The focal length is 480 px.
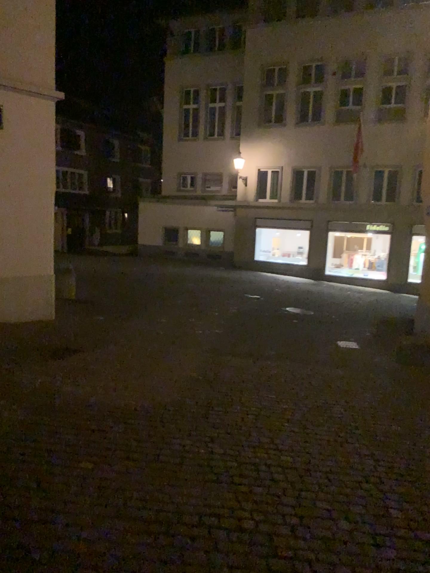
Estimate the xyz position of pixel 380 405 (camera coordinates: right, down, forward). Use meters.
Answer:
(1.71, 1.28, 4.88)

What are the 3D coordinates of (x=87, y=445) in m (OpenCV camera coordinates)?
(-0.91, 1.19, 3.44)

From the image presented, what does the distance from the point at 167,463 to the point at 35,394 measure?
1738 millimetres

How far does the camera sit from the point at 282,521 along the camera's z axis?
268 cm

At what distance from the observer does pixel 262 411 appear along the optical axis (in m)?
4.48

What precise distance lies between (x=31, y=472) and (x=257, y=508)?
1427 mm

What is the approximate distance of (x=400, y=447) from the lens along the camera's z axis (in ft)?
12.7

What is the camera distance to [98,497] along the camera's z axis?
277 centimetres

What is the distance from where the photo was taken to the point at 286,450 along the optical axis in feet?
12.0

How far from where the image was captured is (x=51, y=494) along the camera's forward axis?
276 cm

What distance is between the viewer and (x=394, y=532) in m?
2.68

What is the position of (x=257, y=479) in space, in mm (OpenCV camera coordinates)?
(287, 1316, 3154)

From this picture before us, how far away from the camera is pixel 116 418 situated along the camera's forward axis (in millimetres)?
3980

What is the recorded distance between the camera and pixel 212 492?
2.93 meters
